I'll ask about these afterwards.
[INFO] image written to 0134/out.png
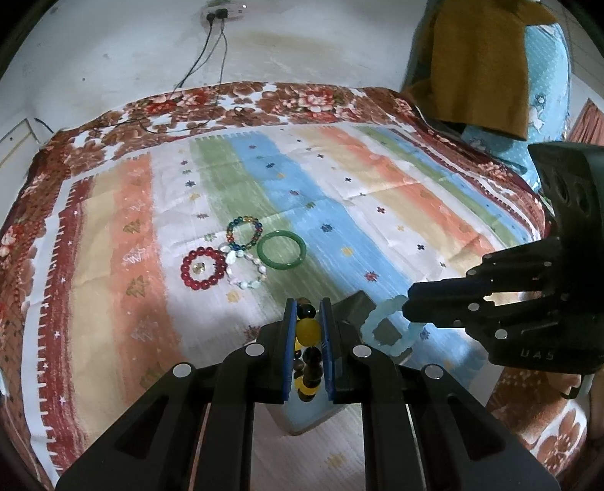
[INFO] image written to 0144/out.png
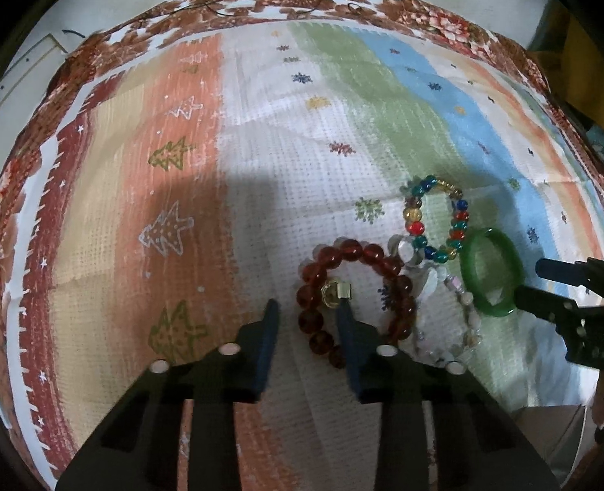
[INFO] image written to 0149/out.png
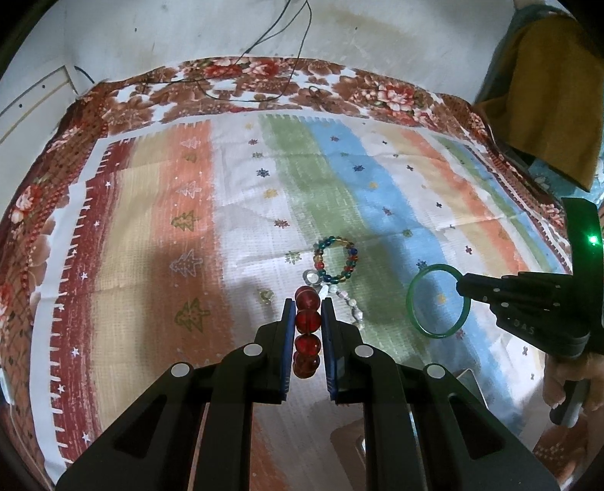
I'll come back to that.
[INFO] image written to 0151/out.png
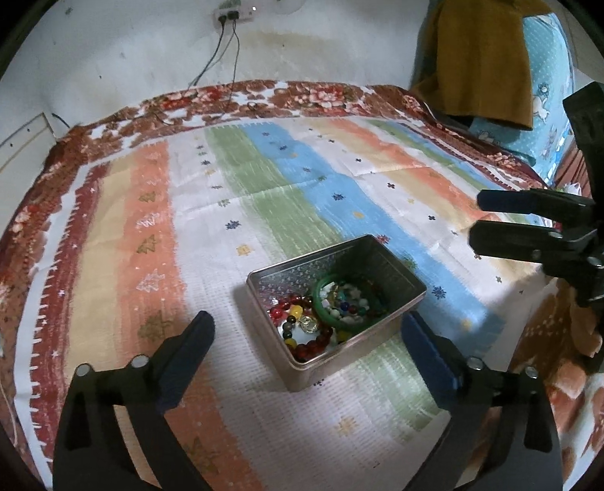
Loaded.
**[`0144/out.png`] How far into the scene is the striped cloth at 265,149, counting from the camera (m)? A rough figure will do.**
0.16 m

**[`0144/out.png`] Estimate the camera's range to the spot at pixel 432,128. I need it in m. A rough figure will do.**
0.19 m

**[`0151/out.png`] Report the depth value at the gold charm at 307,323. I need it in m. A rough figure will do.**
0.24 m

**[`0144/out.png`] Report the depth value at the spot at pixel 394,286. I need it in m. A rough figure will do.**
0.13 m

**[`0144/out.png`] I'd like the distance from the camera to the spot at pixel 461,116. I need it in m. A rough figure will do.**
0.21 m

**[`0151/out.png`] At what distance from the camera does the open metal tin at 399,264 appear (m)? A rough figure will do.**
0.22 m

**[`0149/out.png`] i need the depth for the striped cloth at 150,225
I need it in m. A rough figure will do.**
0.28 m

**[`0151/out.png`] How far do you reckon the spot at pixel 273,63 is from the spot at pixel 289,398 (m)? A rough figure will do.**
1.25 m

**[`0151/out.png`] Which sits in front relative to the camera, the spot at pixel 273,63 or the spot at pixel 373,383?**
the spot at pixel 373,383

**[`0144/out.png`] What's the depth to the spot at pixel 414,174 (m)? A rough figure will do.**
0.17 m

